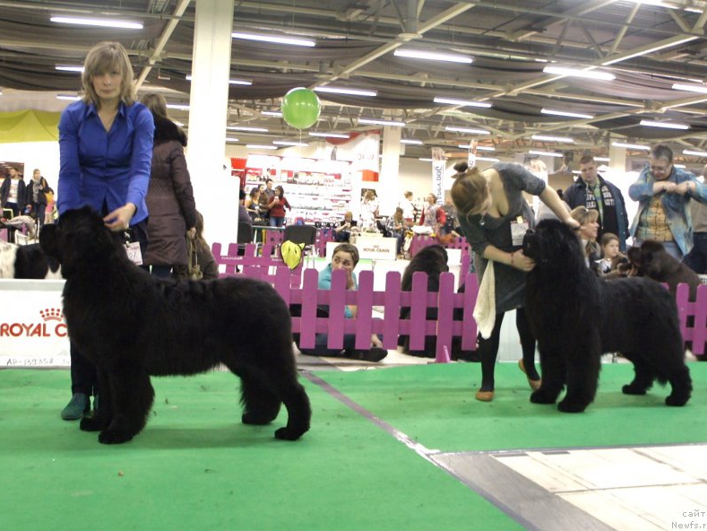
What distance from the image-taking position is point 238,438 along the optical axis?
323cm

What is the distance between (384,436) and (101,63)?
2.12m

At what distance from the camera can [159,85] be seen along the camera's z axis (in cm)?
1790

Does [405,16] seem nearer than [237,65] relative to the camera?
Yes

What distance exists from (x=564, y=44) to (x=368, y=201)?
7.58 m

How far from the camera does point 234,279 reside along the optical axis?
3.16 m

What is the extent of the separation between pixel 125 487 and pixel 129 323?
2.30 feet

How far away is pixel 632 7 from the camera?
14.1 metres

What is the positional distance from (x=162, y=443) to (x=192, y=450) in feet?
0.54

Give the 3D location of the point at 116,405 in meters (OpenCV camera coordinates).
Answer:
(-1.01, 0.59, 3.01)

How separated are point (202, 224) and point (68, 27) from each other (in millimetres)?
9144

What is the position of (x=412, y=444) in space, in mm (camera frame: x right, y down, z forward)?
(274, 828, 3279)

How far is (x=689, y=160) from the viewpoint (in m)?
34.8

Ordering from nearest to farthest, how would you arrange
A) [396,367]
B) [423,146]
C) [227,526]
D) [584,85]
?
[227,526]
[396,367]
[584,85]
[423,146]

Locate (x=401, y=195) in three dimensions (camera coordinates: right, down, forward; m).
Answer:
(2.60, -3.78, 38.03)

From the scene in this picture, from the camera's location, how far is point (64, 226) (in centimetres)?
291

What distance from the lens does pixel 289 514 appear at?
7.68 ft

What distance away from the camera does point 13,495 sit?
2.40 metres

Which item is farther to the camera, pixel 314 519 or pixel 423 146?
pixel 423 146

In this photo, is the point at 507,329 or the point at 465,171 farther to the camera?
the point at 507,329

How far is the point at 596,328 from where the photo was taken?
12.9 ft

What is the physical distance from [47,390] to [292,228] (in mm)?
10622

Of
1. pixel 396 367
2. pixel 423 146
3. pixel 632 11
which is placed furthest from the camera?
pixel 423 146
